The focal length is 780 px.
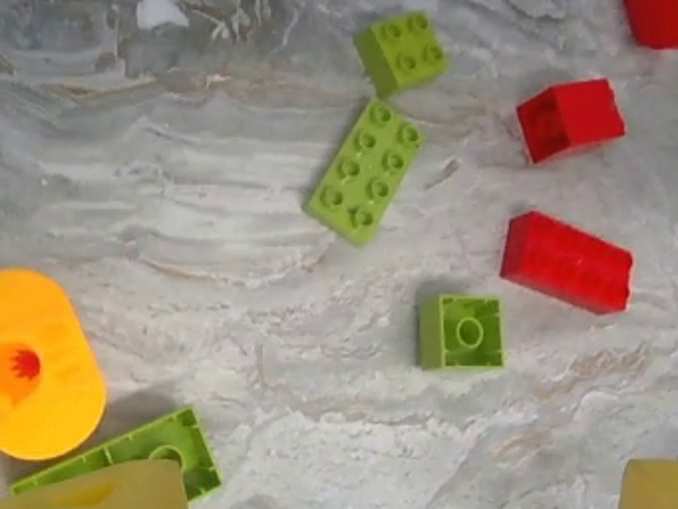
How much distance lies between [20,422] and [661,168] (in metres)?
0.350

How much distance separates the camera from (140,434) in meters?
0.280

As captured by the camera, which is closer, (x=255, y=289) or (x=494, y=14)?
(x=255, y=289)

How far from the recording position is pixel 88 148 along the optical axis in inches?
12.24

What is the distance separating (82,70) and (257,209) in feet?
0.294

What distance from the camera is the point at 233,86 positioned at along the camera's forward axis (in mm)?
340

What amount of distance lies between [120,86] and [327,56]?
96mm

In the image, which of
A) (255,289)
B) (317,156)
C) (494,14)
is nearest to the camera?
(255,289)

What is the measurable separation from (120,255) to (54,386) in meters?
0.064

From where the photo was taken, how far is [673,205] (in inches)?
16.94

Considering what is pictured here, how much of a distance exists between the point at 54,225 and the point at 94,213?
15 mm

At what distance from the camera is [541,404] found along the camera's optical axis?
1.216 feet

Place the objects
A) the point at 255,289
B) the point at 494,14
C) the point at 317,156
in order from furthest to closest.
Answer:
the point at 494,14 > the point at 317,156 > the point at 255,289

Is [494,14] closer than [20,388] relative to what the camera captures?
No

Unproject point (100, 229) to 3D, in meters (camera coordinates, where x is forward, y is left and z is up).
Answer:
(0.307, 0.092, 0.010)

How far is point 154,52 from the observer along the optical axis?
1.079ft

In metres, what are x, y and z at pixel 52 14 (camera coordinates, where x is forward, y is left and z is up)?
(0.315, 0.115, 0.096)

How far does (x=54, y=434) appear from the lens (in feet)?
0.848

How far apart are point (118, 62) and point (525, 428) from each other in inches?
9.57

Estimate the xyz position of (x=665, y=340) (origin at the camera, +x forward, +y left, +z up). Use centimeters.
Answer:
(40.9, -17.4, -4.6)

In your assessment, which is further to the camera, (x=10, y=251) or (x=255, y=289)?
(x=255, y=289)

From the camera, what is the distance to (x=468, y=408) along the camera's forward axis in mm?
354

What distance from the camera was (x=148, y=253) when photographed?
312 mm
